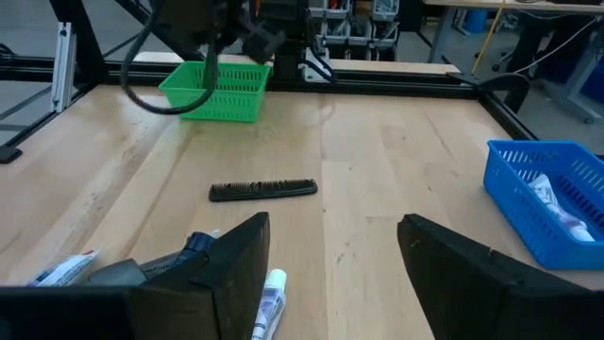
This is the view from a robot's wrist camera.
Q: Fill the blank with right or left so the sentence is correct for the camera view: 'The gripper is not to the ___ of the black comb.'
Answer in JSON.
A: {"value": "left"}
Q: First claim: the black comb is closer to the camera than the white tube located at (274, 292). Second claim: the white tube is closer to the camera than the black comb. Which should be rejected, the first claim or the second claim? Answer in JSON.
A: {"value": "the first claim"}
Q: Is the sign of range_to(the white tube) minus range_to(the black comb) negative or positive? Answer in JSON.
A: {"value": "negative"}
